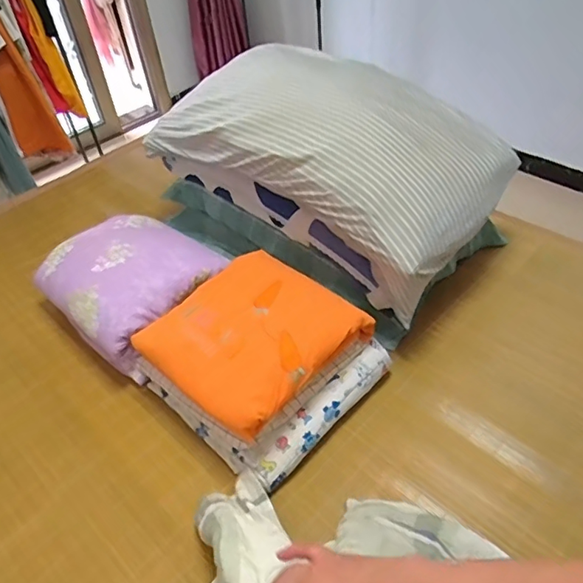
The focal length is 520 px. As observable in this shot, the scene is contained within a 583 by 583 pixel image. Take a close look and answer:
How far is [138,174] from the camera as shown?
5.293 feet

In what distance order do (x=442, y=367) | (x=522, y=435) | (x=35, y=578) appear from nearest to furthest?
1. (x=35, y=578)
2. (x=522, y=435)
3. (x=442, y=367)

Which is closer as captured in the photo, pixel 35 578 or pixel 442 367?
pixel 35 578

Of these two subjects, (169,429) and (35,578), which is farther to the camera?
(169,429)

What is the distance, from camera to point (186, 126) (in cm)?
112.2

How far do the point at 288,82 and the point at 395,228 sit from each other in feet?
1.311

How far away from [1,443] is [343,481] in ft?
2.071

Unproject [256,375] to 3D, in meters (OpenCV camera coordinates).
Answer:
(-0.056, 0.134, 0.831)

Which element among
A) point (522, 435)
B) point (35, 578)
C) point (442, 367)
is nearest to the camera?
point (35, 578)

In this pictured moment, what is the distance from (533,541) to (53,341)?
38.90 inches

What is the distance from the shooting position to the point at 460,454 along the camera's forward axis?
88.3cm

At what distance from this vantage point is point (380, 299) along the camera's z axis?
1004 millimetres

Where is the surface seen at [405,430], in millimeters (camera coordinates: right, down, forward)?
(202, 246, 920)

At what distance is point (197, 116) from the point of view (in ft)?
3.645

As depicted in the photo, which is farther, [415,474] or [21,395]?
[21,395]

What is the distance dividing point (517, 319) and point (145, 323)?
0.746m

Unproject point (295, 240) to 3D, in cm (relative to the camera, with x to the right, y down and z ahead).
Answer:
(0.9, -11.1, 112.1)

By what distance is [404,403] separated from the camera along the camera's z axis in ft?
3.162

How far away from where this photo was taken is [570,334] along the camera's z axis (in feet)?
3.382

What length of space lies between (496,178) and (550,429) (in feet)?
1.641

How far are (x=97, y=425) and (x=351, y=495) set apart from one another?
482 millimetres

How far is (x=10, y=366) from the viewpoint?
43.37 inches

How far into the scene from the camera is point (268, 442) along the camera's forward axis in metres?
0.859
